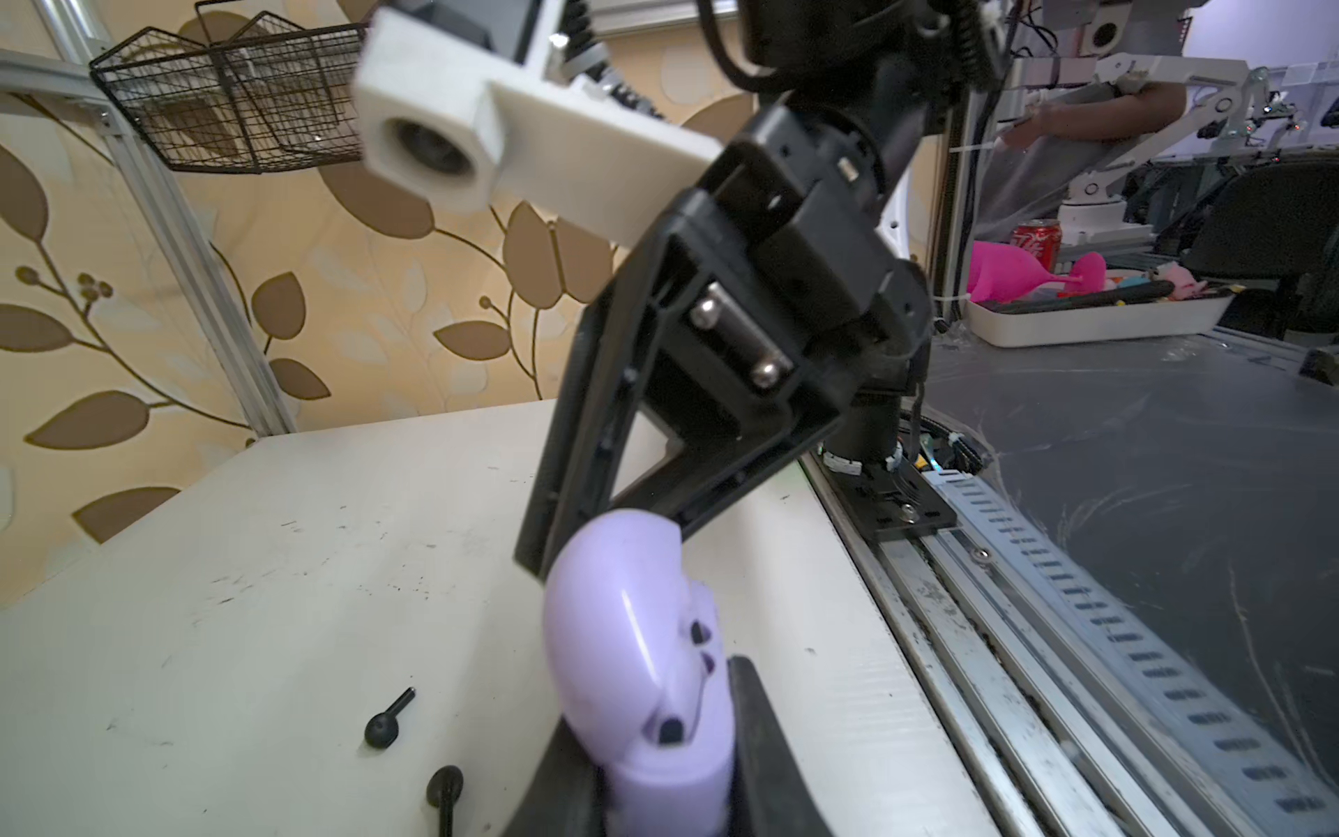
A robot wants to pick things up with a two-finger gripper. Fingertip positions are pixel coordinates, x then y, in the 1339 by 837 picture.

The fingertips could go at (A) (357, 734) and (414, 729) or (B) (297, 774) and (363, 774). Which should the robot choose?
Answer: A

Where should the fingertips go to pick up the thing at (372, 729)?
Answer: [[335, 734], [440, 720]]

